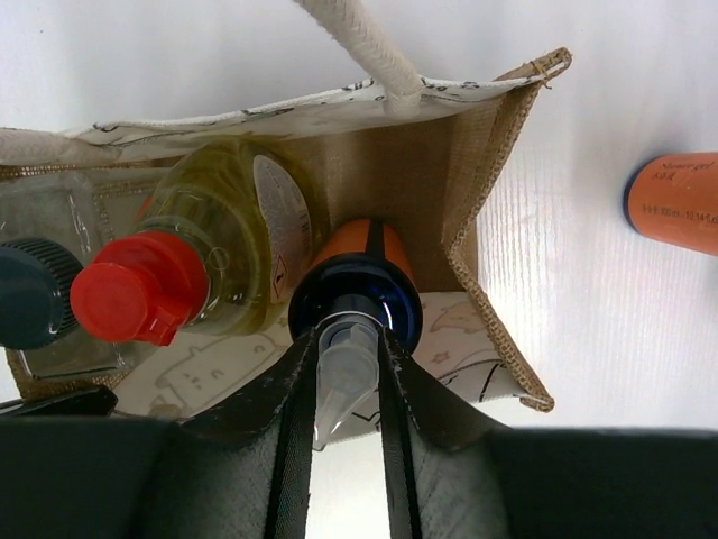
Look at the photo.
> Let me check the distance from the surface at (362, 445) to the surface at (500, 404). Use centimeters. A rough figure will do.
11 centimeters.
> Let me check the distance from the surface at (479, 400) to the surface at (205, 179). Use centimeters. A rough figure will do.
13 centimeters.
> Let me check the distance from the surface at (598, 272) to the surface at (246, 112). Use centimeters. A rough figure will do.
27 centimeters.
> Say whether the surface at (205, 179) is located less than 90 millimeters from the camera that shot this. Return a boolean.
False
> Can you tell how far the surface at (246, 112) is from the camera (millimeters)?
141 millimeters.
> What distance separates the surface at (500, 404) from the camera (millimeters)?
330 millimeters.
